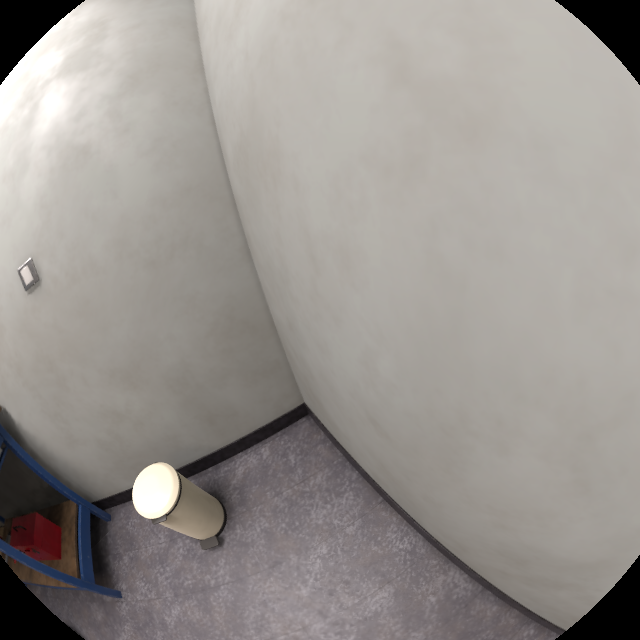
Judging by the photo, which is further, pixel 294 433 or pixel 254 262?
pixel 294 433

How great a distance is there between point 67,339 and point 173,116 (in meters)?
0.830

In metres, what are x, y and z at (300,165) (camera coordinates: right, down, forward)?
(-0.030, -0.236, 0.313)

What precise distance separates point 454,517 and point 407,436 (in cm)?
26.9

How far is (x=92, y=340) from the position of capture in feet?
1.842

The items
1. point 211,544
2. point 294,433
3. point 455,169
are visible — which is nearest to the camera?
point 455,169

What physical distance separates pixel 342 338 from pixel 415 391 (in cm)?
18.3

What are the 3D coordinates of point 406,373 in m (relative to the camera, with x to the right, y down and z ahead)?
(0.125, 0.078, 0.326)

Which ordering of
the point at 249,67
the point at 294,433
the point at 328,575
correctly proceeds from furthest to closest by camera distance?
the point at 294,433, the point at 328,575, the point at 249,67

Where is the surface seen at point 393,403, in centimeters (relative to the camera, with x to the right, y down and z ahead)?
(13.1, 14.9, 39.5)

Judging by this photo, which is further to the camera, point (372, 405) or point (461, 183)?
point (372, 405)

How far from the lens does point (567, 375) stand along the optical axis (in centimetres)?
11.6

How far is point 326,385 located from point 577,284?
66.7 centimetres

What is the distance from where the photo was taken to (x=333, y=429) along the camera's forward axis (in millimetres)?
916

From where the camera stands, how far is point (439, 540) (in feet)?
1.549

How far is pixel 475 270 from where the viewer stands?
17.1 cm

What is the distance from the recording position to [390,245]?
0.248 meters

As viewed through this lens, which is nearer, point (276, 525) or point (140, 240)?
point (140, 240)

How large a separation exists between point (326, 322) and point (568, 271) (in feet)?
1.406

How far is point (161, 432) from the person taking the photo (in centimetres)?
80.9

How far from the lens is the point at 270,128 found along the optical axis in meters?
0.323

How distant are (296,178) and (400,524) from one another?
3.638ft

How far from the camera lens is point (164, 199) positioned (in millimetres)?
570
